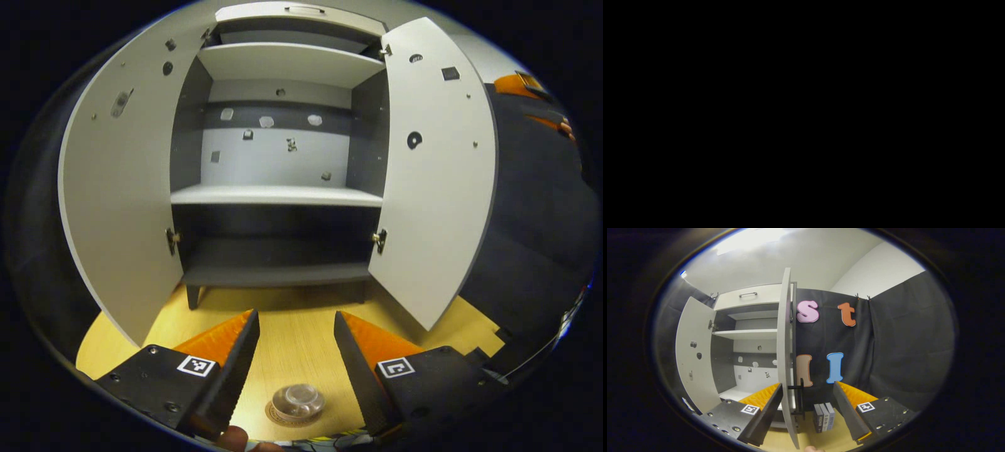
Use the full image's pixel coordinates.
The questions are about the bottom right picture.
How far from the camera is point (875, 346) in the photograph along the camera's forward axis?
78.9cm

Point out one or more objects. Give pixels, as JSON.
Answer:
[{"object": "slim black door handle", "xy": [801, 395]}]

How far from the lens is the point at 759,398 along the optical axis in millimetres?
93

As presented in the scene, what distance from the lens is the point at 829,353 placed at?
2.594ft

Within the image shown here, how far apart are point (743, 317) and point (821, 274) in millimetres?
1754

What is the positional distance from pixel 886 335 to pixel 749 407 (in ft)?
3.297

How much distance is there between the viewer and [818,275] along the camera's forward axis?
1.532m

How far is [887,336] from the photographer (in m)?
0.668

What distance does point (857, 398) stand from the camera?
8.7cm

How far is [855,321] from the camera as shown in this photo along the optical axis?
849 millimetres

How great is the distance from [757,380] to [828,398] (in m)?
0.644

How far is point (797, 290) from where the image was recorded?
0.878 meters

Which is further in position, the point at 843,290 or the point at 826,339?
the point at 843,290

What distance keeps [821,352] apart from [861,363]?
399 mm

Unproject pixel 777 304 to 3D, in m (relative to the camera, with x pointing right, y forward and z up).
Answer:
(-0.146, 0.459, 0.222)

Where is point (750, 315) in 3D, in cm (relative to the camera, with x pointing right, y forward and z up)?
(-38.1, 58.2, 20.5)

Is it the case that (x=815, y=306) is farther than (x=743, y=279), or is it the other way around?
(x=743, y=279)

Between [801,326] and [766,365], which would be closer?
[766,365]
